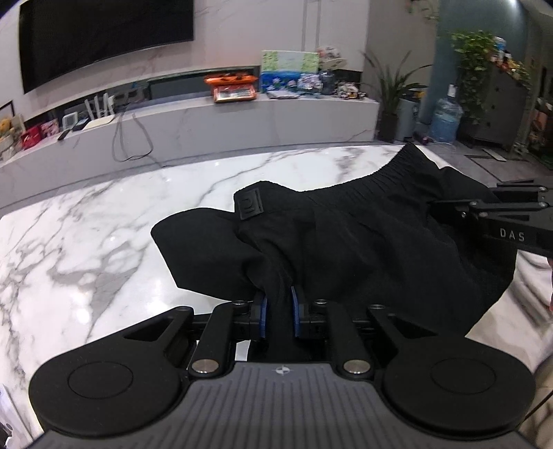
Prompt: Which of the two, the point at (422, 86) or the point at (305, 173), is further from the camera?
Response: point at (422, 86)

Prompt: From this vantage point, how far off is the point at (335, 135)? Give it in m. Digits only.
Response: 1.55

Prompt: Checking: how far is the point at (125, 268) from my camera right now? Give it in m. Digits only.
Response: 0.28

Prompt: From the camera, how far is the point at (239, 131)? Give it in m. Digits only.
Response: 1.37

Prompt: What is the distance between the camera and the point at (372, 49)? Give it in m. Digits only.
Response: 1.43

